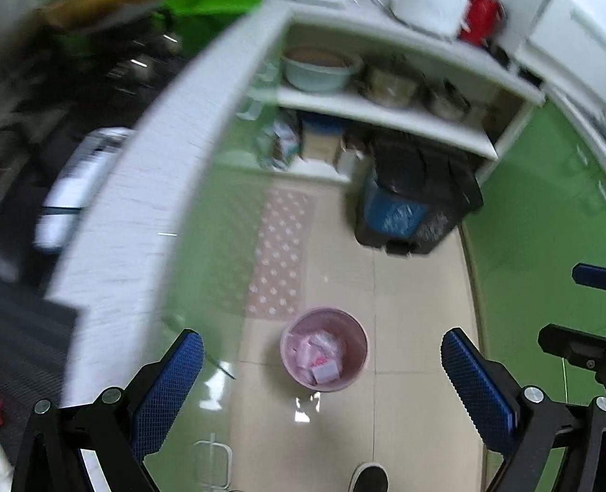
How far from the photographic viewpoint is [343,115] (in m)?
0.957

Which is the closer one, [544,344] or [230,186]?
[544,344]

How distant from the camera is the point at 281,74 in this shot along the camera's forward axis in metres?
0.937

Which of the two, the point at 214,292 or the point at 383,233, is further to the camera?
the point at 383,233

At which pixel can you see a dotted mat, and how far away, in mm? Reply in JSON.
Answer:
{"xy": [281, 254], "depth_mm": 1098}

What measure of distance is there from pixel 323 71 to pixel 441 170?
0.530 m

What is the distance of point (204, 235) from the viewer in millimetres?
333

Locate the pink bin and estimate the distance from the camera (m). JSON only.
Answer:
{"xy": [324, 349], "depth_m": 0.811}

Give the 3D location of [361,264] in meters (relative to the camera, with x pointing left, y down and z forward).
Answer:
(-0.227, 0.072, 1.111)

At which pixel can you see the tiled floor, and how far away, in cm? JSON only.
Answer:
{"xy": [414, 311], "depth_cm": 102.4}

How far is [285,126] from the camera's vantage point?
3.550 ft

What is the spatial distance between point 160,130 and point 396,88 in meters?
0.927

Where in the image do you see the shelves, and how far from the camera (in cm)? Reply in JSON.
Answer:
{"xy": [391, 107], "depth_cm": 98.1}

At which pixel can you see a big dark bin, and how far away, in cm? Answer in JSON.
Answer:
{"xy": [414, 211], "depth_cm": 91.7}

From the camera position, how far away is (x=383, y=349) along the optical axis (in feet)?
3.076

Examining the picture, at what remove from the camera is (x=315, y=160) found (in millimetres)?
1248

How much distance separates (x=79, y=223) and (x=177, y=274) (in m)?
0.103

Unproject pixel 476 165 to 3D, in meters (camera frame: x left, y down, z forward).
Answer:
(-0.776, -0.371, 1.101)

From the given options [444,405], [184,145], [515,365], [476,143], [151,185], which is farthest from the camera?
[476,143]

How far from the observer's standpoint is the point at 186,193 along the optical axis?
22.8 cm

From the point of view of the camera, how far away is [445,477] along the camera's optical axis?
0.678 meters

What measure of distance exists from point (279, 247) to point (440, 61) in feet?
3.306
